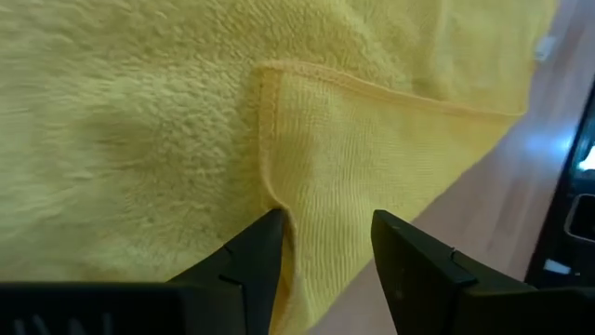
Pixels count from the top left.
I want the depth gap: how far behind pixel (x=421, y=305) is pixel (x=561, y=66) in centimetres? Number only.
18.0
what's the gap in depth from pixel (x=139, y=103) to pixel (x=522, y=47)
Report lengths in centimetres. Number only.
12.5
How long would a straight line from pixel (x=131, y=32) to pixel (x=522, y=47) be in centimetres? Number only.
24.1
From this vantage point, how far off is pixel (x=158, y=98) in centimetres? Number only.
8.4
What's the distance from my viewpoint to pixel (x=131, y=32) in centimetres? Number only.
8.0
